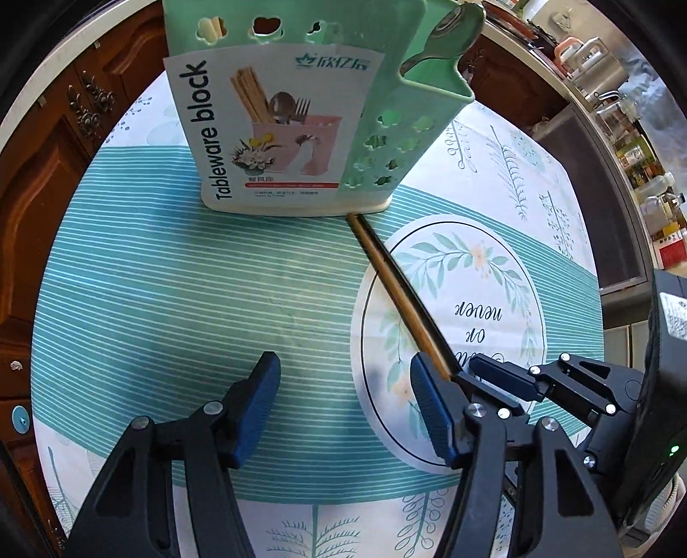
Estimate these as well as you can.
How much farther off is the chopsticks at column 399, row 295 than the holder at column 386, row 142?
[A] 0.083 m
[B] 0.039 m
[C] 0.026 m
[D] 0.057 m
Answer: D
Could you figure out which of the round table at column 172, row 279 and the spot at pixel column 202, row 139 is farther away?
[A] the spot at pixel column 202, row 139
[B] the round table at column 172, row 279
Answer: B
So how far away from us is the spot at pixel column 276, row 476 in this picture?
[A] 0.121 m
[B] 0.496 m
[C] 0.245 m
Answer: A
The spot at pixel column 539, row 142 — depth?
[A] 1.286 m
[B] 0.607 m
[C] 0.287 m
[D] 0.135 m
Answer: B
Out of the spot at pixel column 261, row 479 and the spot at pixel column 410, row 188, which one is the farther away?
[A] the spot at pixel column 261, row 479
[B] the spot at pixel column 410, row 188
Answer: B
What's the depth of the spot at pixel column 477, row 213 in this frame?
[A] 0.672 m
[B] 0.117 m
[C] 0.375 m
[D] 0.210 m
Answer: D
